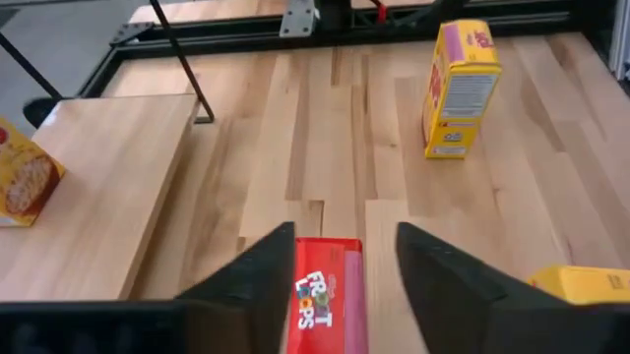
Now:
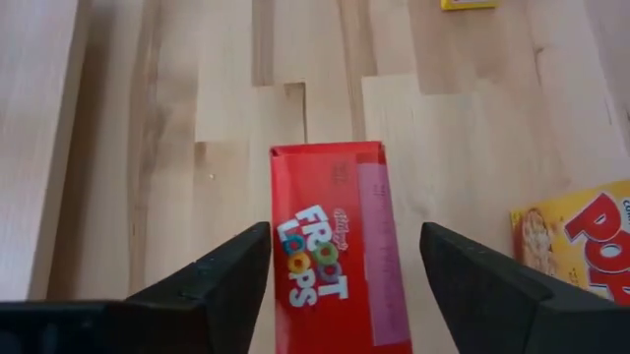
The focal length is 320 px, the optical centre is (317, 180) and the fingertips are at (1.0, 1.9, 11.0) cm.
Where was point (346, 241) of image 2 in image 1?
[334, 293]
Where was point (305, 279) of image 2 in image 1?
[308, 313]
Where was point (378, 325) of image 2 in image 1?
[348, 345]
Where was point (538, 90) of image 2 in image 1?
[497, 219]
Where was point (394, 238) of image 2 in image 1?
[363, 294]
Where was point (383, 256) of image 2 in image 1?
[356, 306]
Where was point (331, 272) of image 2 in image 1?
[323, 310]
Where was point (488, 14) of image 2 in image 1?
[459, 163]
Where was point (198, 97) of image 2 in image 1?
[245, 204]
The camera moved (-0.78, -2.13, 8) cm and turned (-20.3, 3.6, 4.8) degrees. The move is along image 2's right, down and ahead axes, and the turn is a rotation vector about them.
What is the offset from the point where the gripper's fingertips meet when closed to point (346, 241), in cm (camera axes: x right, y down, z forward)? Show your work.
Same point in image 1: (334, 293)
Lens distortion: small
Corrected for the turn = (334, 293) rotated by (20.3, -3.6, -4.8) degrees = (318, 174)
Shift in y = 174 - 241 = -67 px
Pixels from centre = 174 - 180 = -6 px
Depth = (focal length * move down - pixels from centre * move ahead) / shift = (320 * (-2.13) - (-6) * 8) / (-67) = (-681.6 - (-48)) / (-67) = -633.6 / (-67) = 9.5 cm
Right of the camera = (x - centre x) * depth / focal length = (346 - 317) * 9.5 / 320 = 0.9 cm
Down from the camera = (y - centre y) * depth / focal length = (241 - 180) * 9.5 / 320 = 1.8 cm
Offset = (right, down, depth) - fingertips = (0.9, 1.8, 9.5) - (1.0, 1.9, 11.0) = (-0.1, -0.1, -1.5) cm
Would the fingertips close on that exact spot? yes
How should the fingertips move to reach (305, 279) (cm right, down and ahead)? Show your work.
Same point in image 1: (308, 313)
Lens distortion: small
Corrected for the turn = (308, 313) rotated by (20.3, -3.6, -4.8) degrees = (295, 194)
Shift in y = 194 - 279 = -85 px
Pixels from centre = 194 - 180 = 14 px
Depth = (focal length * move down - pixels from centre * move ahead) / shift = (320 * (-2.13) - 14 * 8) / (-85) = (-681.6 - 112) / (-85) = -793.6 / (-85) = 9.3 cm
Right of the camera = (x - centre x) * depth / focal length = (305 - 317) * 9.3 / 320 = -0.3 cm
Down from the camera = (y - centre y) * depth / focal length = (279 - 180) * 9.3 / 320 = 2.9 cm
Offset = (right, down, depth) - fingertips = (-0.3, 2.9, 9.3) - (1.0, 1.9, 11.0) = (-1.3, 1.0, -1.7) cm
Would the fingertips close on that exact spot? yes
